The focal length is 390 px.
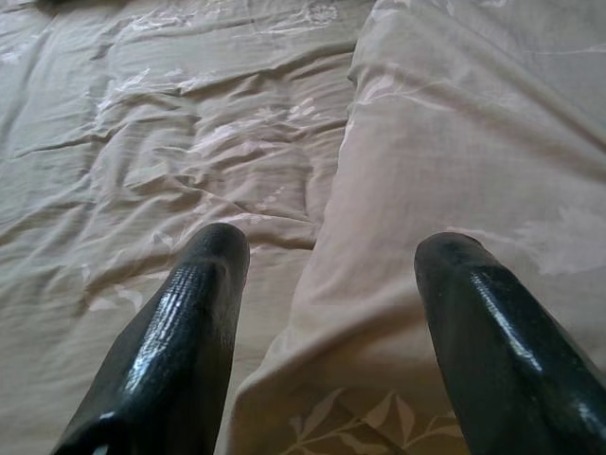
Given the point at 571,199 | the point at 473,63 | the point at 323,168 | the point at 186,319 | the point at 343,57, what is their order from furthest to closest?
the point at 343,57 → the point at 323,168 → the point at 473,63 → the point at 571,199 → the point at 186,319

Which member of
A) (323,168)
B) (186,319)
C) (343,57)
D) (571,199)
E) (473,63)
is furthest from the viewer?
(343,57)

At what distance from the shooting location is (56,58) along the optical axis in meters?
0.706

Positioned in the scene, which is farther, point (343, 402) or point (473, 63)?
point (473, 63)

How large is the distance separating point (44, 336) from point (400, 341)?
34.9 centimetres

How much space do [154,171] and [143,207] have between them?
0.200ft

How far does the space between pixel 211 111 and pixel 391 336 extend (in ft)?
1.494

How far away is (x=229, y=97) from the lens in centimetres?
58.1

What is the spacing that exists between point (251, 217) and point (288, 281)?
0.094 metres

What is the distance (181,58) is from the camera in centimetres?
65.5

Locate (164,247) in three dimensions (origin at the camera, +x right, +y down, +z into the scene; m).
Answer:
(-0.156, 0.020, 0.421)

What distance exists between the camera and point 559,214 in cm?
25.5

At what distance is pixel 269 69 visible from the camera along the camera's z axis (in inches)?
23.91

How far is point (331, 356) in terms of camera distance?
9.48 inches

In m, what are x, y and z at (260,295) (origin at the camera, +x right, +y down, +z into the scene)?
(-0.044, 0.064, 0.378)

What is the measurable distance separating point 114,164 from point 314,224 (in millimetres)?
296

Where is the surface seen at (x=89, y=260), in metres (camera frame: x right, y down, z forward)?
(-0.240, 0.033, 0.422)

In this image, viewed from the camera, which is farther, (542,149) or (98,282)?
(98,282)

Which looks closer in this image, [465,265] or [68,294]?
[465,265]

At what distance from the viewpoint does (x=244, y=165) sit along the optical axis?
1.612 ft

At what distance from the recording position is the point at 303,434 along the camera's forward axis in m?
0.272

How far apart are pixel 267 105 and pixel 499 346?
0.545 meters

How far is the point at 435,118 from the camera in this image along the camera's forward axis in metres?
0.342
